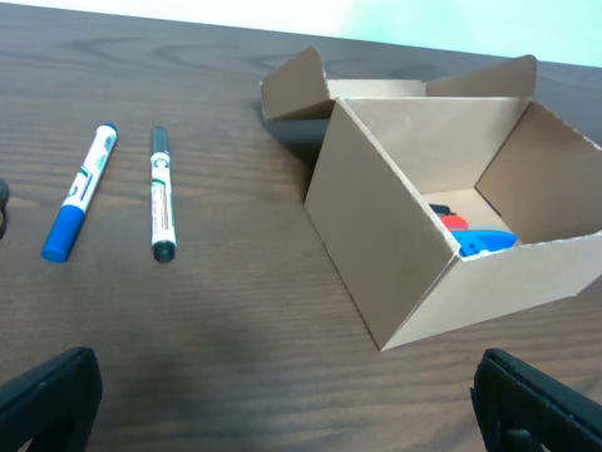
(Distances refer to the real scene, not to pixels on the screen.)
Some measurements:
Measured point to point, the spot at pixel <463, 407> and the spot at pixel <488, 63> are 618 millimetres apart.
The extra depth of the spot at pixel <488, 63> over the spot at pixel <463, 407> is 439 millimetres.
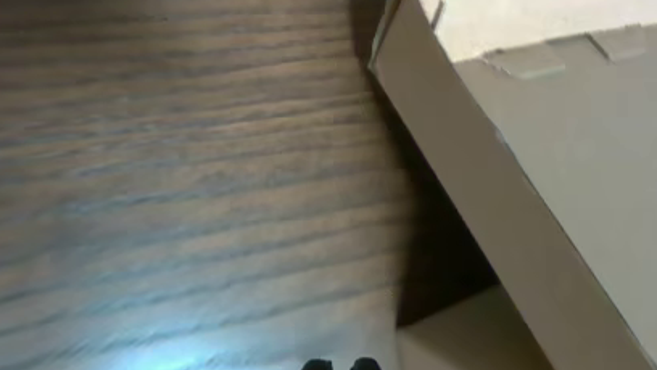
Measured point to point, the spot at pixel <198, 135> and the spot at pixel <52, 203> are 48 millimetres apart.
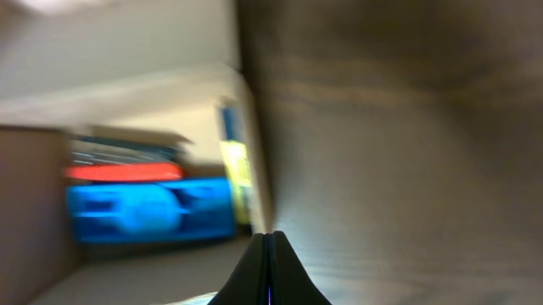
Measured point to point, the spot at pixel <417, 91> and the spot at pixel <397, 215> are 121 millimetres apart.
